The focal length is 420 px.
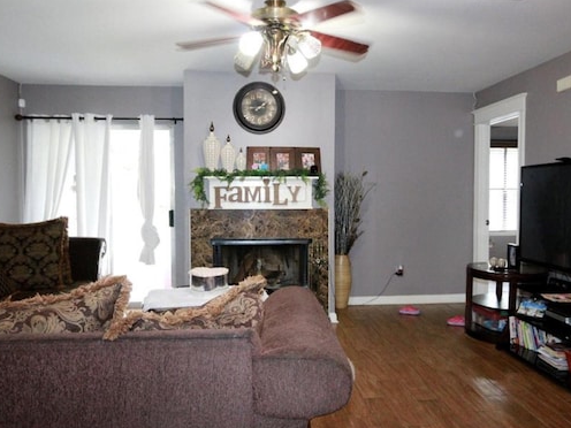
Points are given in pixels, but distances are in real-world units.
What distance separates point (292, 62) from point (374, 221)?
2.73 m

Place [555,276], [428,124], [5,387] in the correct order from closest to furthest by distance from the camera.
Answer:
[5,387] < [555,276] < [428,124]

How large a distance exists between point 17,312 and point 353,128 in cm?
380

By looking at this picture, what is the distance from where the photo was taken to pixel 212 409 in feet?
4.22

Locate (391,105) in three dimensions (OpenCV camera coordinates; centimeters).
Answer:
(117, -120, 458)

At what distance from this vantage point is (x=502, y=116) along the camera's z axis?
4.19 metres

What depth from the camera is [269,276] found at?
4.13 meters

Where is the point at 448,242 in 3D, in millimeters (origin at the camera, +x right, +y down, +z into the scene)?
(1834, 316, 4707)

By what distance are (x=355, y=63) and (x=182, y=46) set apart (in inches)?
70.6

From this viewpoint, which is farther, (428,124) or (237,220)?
(428,124)

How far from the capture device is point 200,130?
12.9ft

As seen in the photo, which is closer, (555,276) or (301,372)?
(301,372)

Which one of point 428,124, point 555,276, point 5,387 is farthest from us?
point 428,124

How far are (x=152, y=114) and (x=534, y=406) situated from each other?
4098mm

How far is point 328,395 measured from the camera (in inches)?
50.5

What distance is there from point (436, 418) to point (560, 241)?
1.64 m

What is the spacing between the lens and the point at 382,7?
2.46 meters

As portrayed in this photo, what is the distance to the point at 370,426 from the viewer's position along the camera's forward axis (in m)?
2.23

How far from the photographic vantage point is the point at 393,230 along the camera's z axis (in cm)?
464

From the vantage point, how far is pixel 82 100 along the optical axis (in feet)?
14.2

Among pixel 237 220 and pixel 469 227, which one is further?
pixel 469 227

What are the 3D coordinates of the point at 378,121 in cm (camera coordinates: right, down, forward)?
(102, -102, 458)

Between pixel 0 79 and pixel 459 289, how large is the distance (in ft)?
17.1
